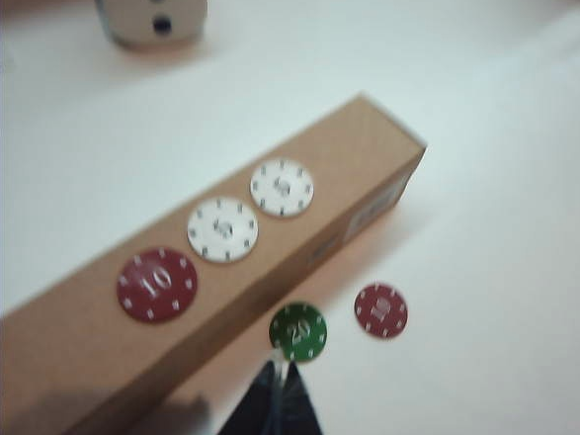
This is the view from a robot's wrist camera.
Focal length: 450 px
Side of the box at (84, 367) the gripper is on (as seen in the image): right
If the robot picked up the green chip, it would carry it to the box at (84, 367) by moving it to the left in the frame.
